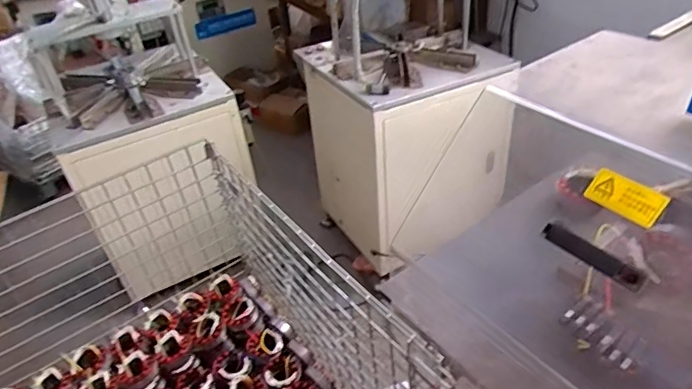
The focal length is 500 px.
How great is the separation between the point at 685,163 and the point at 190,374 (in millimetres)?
1109

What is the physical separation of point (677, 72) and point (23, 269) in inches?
48.95

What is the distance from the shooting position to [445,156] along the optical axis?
160.8cm

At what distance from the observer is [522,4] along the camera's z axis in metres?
1.918

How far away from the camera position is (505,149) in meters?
1.718

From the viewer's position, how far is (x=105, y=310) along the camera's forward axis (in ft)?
4.053

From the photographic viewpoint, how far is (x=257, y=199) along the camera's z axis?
102.9 centimetres

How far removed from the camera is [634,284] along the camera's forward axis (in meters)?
0.481

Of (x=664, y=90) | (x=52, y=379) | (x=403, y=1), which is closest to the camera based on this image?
(x=664, y=90)

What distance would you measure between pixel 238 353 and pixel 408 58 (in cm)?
99.9

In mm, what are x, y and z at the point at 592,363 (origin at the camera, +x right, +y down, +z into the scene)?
(341, 233, 690)

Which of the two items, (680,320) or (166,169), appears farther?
(166,169)

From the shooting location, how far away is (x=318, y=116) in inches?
69.05

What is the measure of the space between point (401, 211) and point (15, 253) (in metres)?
1.065

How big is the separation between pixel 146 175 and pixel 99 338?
0.452 m

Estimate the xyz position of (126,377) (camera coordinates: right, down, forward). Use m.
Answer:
(-0.521, 0.434, 1.181)

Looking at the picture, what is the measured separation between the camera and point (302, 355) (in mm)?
1255

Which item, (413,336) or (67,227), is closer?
(413,336)

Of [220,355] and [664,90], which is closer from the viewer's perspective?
[664,90]

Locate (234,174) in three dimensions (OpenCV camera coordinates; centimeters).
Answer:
(-24.6, -4.5, 110.3)

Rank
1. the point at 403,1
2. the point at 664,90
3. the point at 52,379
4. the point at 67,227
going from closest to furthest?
the point at 664,90 → the point at 67,227 → the point at 52,379 → the point at 403,1

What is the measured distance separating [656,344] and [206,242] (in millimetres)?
1018

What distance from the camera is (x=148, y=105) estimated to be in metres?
1.640
